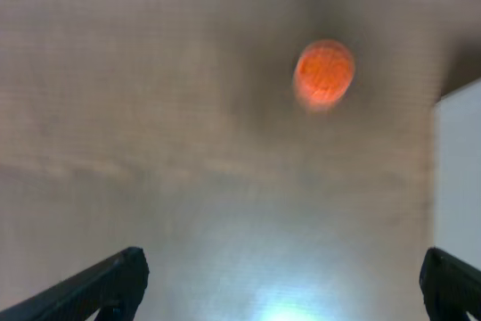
Prompt: gripper aperture needed for the orange ball?
Response: Probably around 5.1 cm.

Prompt: Can you estimate how long the orange ball is?
Response: Probably 7.5 cm.

